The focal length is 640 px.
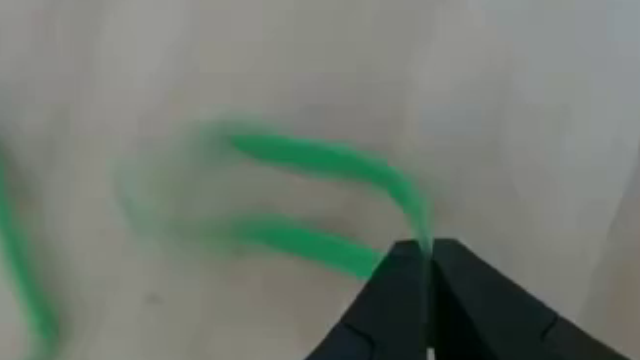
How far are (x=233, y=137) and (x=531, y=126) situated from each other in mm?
57

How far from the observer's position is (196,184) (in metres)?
0.123

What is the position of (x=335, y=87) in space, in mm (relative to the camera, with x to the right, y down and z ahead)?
(3, -18, 120)

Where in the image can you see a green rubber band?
(308, 200)

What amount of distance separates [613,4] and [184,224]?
92mm

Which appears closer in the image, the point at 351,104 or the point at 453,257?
the point at 453,257

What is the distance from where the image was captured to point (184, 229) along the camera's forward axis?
4.87 inches

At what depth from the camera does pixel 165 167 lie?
4.87 inches

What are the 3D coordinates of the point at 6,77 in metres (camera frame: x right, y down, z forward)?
(-0.061, -0.020, 0.126)

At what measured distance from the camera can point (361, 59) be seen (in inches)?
4.71

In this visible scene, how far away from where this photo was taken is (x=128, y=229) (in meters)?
0.125

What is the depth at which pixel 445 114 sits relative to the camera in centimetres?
11.9

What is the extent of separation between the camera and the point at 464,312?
0.077 m

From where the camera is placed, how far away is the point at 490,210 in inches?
4.66

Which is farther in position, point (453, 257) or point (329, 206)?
point (329, 206)

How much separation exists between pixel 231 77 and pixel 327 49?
19 mm

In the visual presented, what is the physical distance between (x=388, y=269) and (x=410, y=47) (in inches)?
1.85

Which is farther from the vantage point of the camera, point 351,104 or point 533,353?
point 351,104
